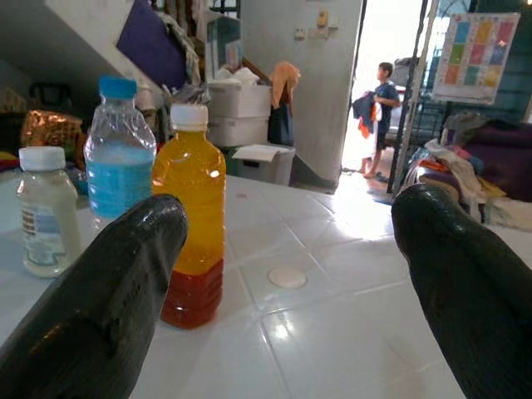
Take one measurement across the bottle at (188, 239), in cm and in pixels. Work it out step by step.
Physical size ≈ 19.2 cm
Edges: (188, 105), (188, 327)
Apparent size = 327 − 105 = 222 px
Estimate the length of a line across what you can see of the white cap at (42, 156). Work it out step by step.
Physical size ≈ 2.4 cm
Edges: (42, 146), (42, 170)
Apparent size = 170 − 146 = 24 px
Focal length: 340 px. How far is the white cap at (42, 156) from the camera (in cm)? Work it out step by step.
Depth = focal length × physical size / apparent size = 340 × 2.4 / 24 = 34.0 cm
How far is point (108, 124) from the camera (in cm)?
28.3
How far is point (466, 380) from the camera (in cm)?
7.1
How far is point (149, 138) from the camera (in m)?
0.305
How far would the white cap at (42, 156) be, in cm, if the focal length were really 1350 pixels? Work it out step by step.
Depth = focal length × physical size / apparent size = 1350 × 2.4 / 24 = 135.0 cm
